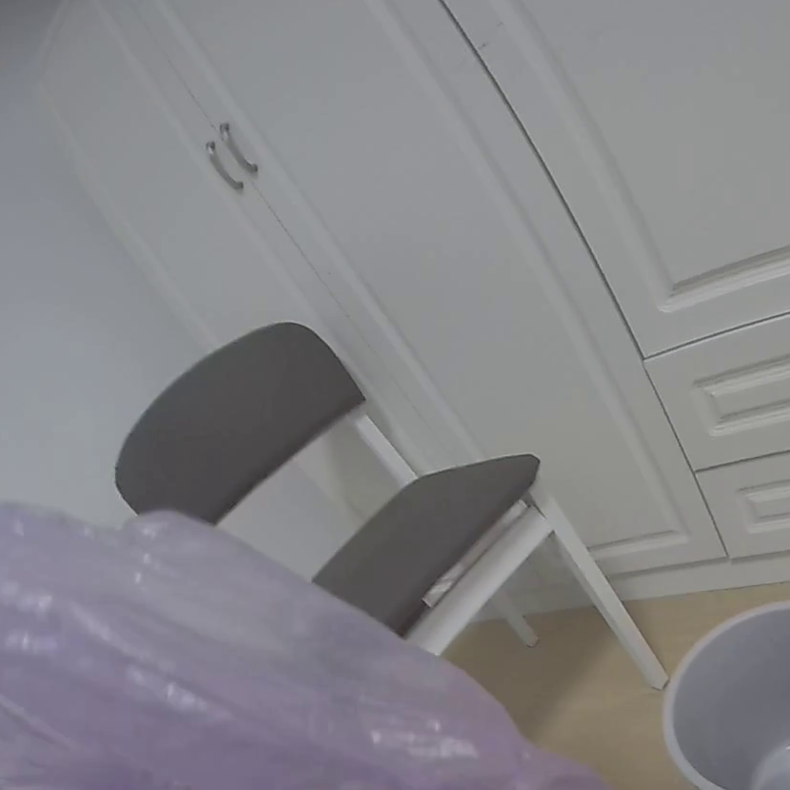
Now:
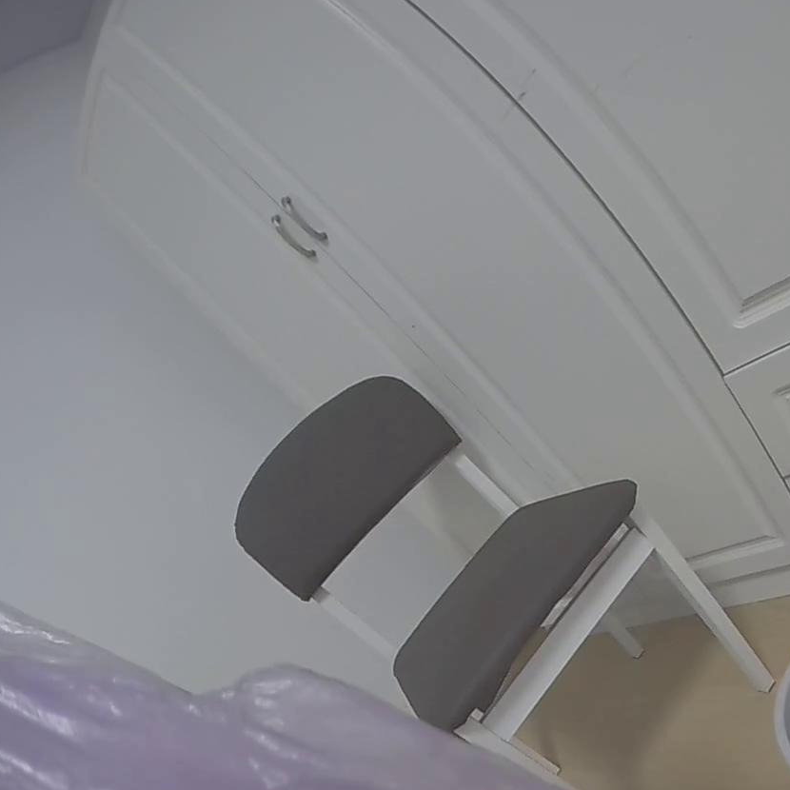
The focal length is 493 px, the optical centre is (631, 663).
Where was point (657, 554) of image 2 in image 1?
[555, 536]
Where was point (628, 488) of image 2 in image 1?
[531, 463]
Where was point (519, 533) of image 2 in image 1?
[415, 501]
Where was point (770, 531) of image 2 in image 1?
[676, 526]
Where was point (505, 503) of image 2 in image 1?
[404, 470]
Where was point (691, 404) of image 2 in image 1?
[608, 387]
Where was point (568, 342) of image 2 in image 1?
[489, 307]
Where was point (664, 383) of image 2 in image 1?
[583, 361]
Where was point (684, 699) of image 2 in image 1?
[576, 691]
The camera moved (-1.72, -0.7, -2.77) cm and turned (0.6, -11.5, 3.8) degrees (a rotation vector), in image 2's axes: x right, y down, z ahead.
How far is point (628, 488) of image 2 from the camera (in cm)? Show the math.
Same point in image 1: (531, 463)
Lens distortion: too large to triangulate
Estimated depth ≈ 59.3 cm
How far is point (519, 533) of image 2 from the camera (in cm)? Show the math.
Same point in image 1: (415, 501)
Lens distortion: too large to triangulate
Estimated depth ≈ 72.6 cm
